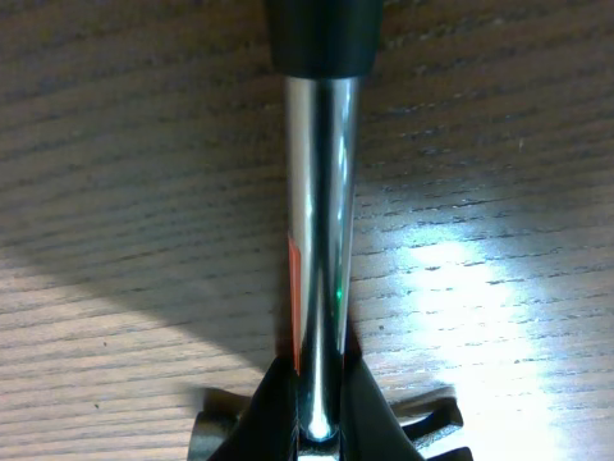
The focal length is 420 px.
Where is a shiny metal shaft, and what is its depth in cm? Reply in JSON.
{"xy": [322, 100], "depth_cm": 5.3}
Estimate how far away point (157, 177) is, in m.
0.068
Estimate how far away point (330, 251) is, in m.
0.067
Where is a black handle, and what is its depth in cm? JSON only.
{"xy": [325, 31], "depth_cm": 4.9}
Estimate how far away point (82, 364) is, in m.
0.099
